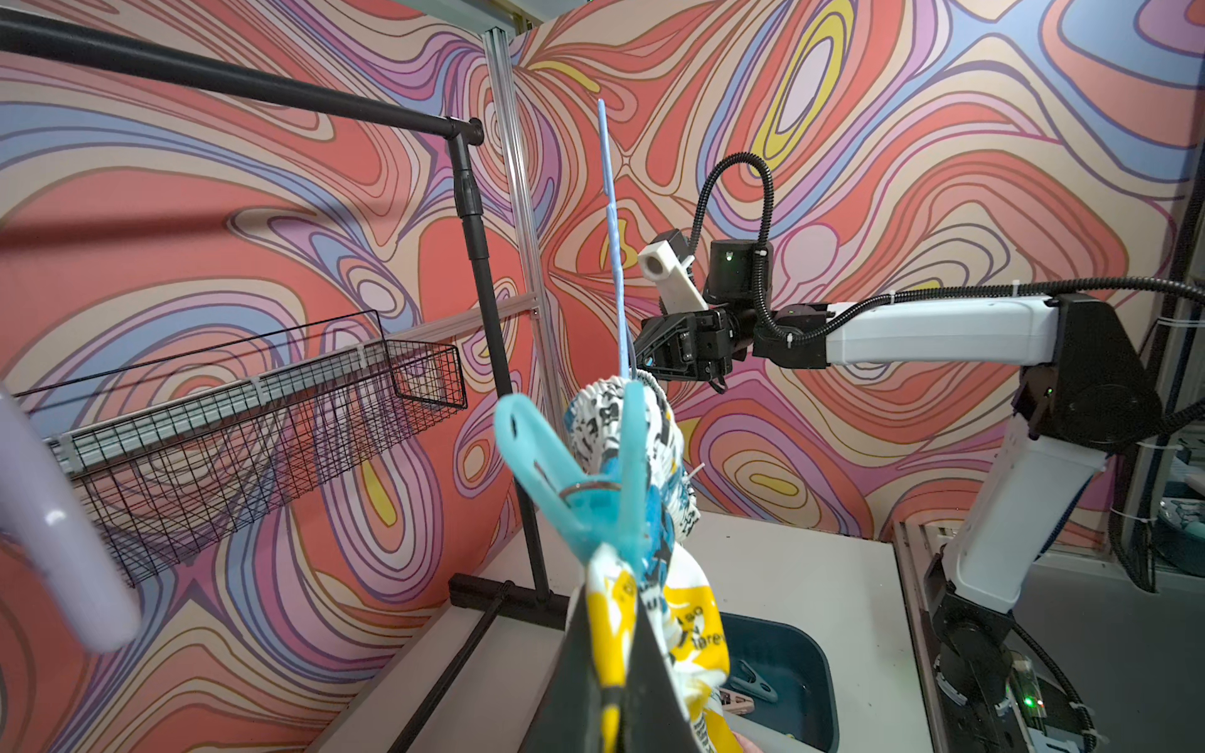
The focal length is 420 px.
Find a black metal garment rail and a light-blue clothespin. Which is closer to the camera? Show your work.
Black metal garment rail: at (173, 69), depth ≈ 26.4 cm
Light-blue clothespin: at (596, 508), depth ≈ 9.1 cm
Compare the depths: 9.1 < 26.4
Closer: light-blue clothespin
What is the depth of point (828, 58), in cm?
62.7
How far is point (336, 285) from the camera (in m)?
0.616
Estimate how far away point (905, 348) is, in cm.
42.0
